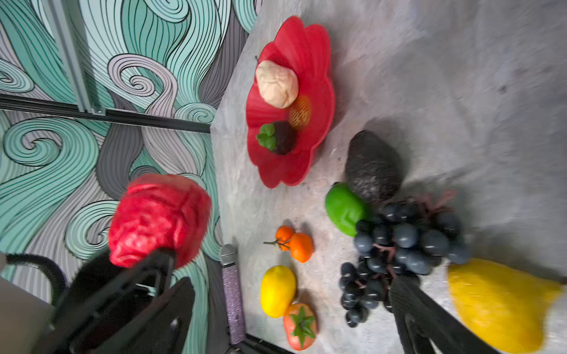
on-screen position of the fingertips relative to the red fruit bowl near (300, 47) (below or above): below
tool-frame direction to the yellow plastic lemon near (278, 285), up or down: down
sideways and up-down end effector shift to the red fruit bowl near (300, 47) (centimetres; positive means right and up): [2, 11]
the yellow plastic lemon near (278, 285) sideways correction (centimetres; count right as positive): -2
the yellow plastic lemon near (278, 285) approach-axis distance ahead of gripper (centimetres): 16
